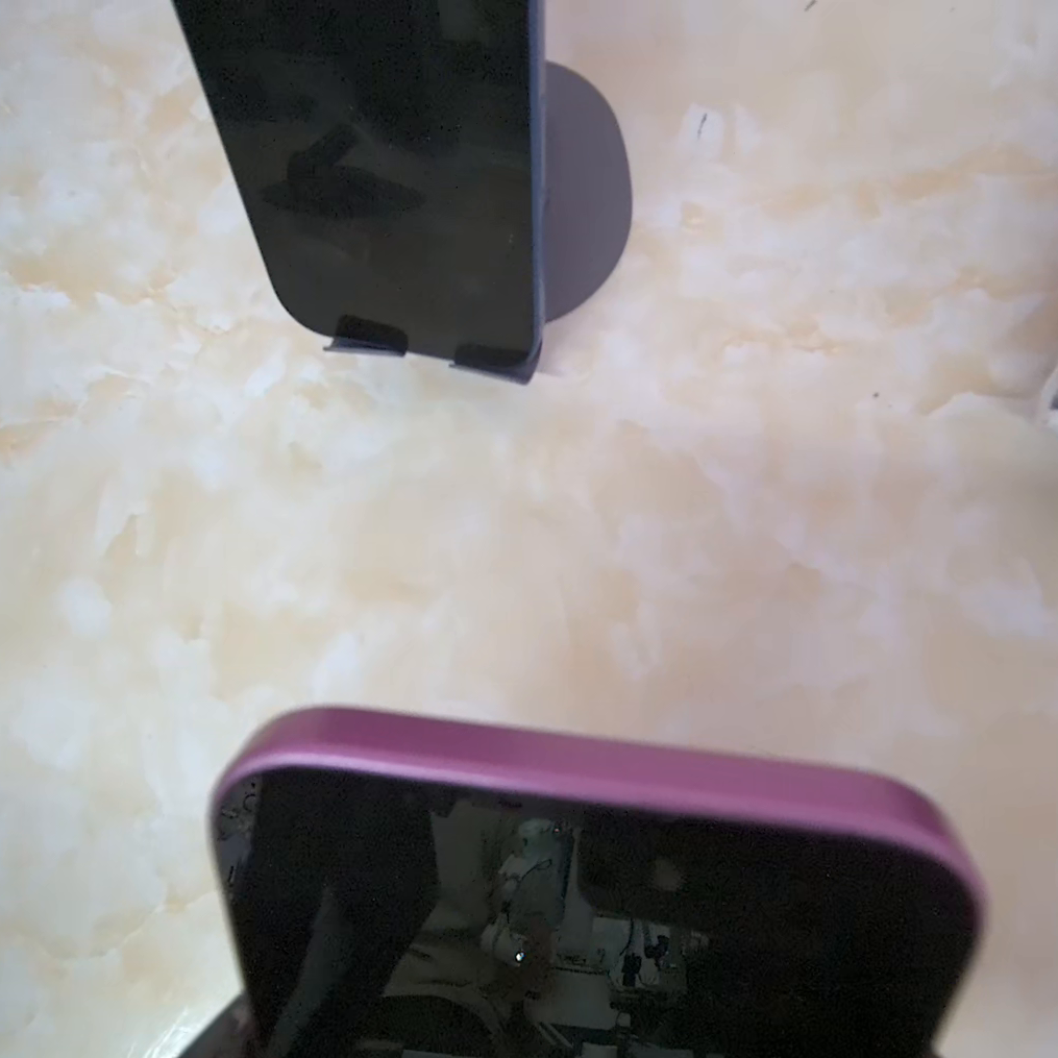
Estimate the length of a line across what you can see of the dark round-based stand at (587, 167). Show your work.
True size: about 6.4 cm
Opposite edges: (587, 298), (588, 83)
Size in the image = sqrt((588 - 587)^2 + (298 - 83)^2) = 215 px
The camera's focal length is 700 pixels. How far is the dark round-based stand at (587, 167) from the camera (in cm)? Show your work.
Depth = focal length * true size / size in the image = 700 * 6.4 / 215 = 20.8 cm
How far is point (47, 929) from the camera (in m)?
0.185
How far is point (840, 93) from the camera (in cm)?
20.0
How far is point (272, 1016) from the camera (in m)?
0.076
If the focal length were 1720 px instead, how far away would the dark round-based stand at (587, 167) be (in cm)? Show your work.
Depth = focal length * true size / size in the image = 1720 * 6.4 / 215 = 51.2 cm
